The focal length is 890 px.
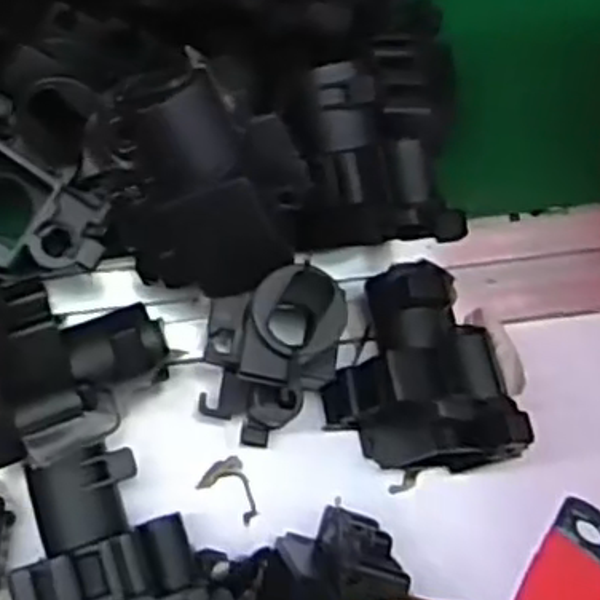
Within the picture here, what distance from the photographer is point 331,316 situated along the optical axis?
0.289 metres

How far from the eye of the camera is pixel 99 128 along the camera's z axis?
284 mm

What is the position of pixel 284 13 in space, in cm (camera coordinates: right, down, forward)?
(-0.5, -9.9, 29.8)

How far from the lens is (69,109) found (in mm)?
278

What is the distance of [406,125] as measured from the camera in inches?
13.49

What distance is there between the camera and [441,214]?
32.5 centimetres

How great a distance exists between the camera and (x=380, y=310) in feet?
1.128

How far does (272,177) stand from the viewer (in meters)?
0.304

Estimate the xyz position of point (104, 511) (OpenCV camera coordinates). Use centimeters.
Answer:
(-6.7, 7.0, 30.5)

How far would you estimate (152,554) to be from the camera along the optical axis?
0.309m

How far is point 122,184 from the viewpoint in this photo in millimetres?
299

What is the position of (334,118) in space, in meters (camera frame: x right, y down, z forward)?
(0.012, -0.068, 0.332)
